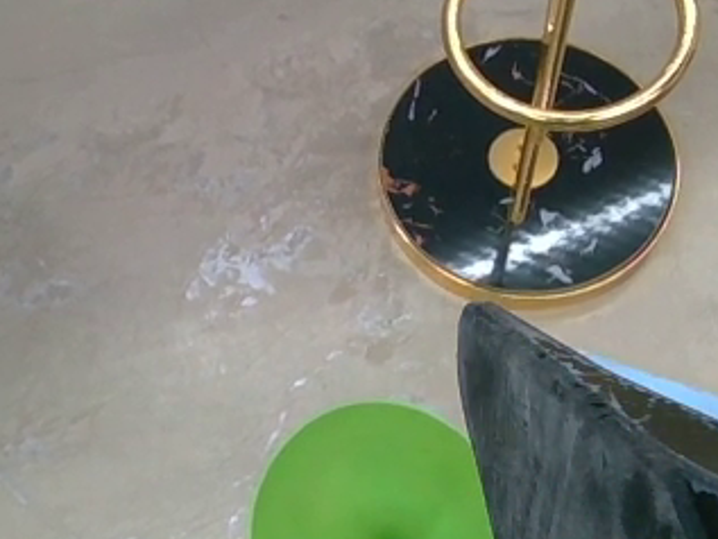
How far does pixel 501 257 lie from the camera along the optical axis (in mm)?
463

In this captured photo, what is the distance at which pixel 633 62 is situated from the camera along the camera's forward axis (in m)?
0.519

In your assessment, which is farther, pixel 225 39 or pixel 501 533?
pixel 225 39

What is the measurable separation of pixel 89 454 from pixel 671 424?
41.3cm

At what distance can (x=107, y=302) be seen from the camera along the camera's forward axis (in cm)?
49.1

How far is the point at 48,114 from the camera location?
0.535 m

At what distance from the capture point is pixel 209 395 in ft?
1.543

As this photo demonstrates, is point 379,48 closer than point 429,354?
No

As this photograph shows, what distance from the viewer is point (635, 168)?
474 millimetres

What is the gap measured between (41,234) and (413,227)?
0.220 metres

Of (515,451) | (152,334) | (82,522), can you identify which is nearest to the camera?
(515,451)

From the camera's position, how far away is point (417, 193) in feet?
1.564

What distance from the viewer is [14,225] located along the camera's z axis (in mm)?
511

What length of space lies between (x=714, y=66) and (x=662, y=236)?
0.360 feet

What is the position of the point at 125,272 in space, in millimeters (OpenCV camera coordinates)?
(-134, 2, 496)

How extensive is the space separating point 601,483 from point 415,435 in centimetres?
21.1

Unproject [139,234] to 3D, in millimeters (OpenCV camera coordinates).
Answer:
(-128, -20, 503)

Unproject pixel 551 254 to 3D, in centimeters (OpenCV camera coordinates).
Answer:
(9.5, -0.9, 46.1)

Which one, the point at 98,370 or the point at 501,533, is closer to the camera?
the point at 501,533

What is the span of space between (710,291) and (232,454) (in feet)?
0.839

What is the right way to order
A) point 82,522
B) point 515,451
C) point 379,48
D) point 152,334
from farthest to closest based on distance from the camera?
point 379,48 → point 152,334 → point 82,522 → point 515,451

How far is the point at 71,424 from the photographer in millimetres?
469

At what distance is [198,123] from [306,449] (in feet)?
0.914
